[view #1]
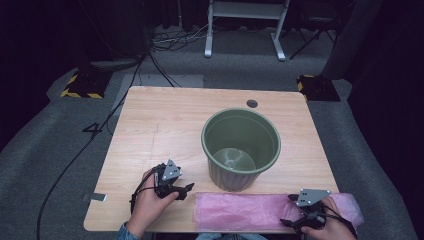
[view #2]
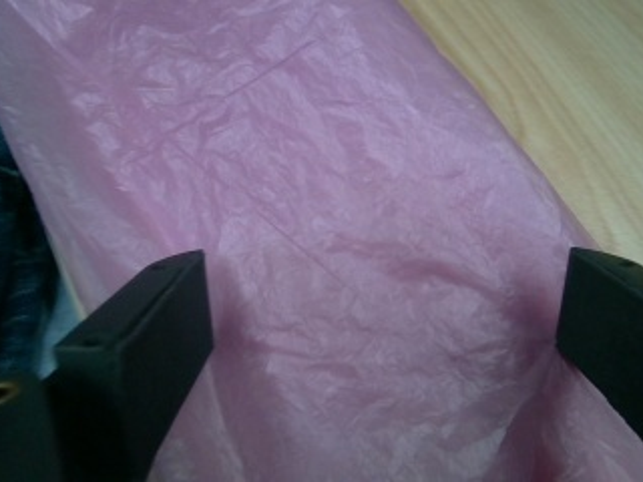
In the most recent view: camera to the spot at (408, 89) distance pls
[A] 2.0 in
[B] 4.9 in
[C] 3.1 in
[B]
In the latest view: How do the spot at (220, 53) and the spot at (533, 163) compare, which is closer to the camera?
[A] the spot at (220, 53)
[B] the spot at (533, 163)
[B]
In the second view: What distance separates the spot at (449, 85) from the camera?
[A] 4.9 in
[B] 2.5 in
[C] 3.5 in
[A]
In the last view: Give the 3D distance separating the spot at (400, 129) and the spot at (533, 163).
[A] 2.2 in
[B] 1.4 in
[B]
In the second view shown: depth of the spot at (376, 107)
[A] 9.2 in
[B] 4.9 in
[B]
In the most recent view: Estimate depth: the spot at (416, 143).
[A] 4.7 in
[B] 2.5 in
[A]
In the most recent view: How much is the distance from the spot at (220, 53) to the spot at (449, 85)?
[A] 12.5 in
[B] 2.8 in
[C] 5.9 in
[B]
